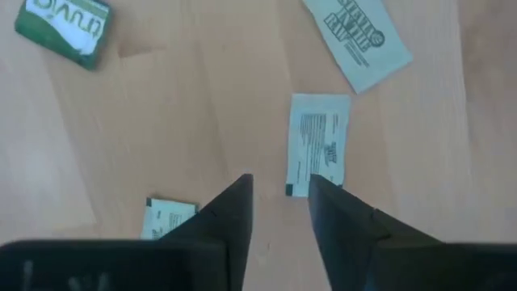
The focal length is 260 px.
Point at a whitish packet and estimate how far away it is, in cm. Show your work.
Position in the image: (318, 145)
Edge pixels: (288, 143), (345, 147)
Apparent size = √((345 − 288)² + (147 − 143)²) = 57 px
Real size ≈ 3.1 cm
Depth = focal length × real size ÷ apparent size = 260 × 3.1 ÷ 57 = 14.1 cm
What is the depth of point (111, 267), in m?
0.034
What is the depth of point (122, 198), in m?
0.158
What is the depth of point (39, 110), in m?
0.154
